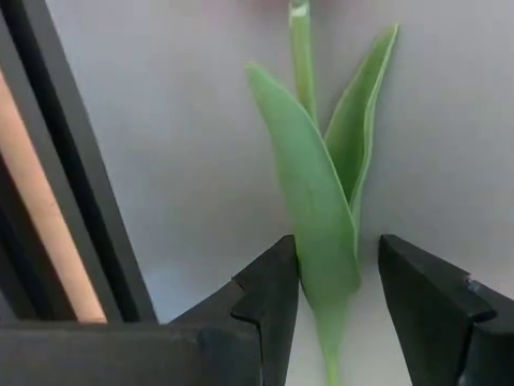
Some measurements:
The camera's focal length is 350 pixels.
**Question:** The leaf at (350, 129): nearer than 30 mm to the end effector's fingertips?
Options: Yes | No
**Answer:** No

**Question:** Move the end effector until it points at the green stem at (307, 91) — how far in each direction, sideways and vertical?
Options: left by 10 mm; down by 50 mm | left by 10 mm; up by 50 mm
**Answer:** left by 10 mm; up by 50 mm

